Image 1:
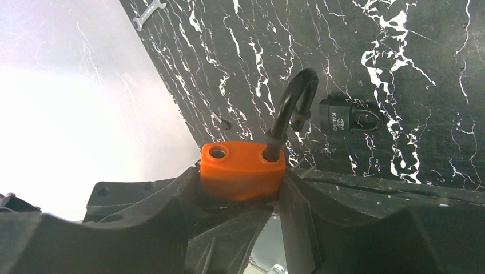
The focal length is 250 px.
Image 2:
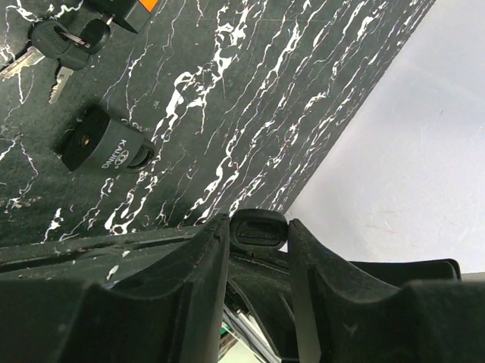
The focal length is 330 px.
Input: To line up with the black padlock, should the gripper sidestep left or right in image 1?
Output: Right.
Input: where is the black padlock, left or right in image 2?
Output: Left.
